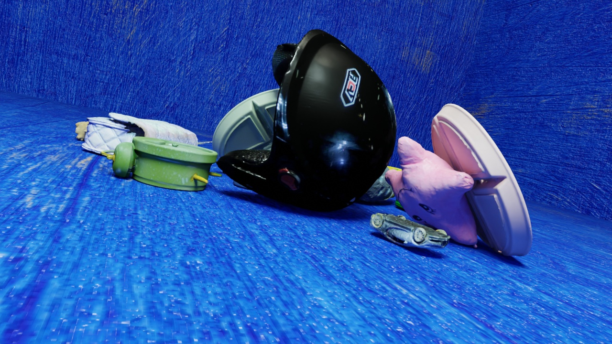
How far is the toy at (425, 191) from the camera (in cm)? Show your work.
Edges: (385, 177), (476, 234)
Physical size ≈ 15.6 cm
Apparent size = √((476 - 385)² + (234 - 177)²) = 107 px
Focal length ≈ 440 px
Depth = focal length × physical size / apparent size = 440 × 15.6 / 107 = 64.1 cm
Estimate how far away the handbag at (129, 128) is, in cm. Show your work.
Edges: (81, 145), (196, 136)
Physical size ≈ 21.6 cm
Apparent size = √((196 - 81)² + (145 - 136)²) = 115 px
Depth = focal length × physical size / apparent size = 440 × 21.6 / 115 = 82.6 cm
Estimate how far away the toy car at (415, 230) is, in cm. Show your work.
Edges: (370, 218), (446, 246)
Physical size ≈ 9.8 cm
Apparent size = √((446 - 370)² + (246 - 218)²) = 81 px
Depth = focal length × physical size / apparent size = 440 × 9.8 / 81 = 53.2 cm
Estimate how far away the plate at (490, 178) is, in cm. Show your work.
Edges: (444, 105), (523, 255)
Physical size ≈ 23.8 cm
Apparent size = √((523 - 444)² + (255 - 105)²) = 170 px
Depth = focal length × physical size / apparent size = 440 × 23.8 / 170 = 61.6 cm
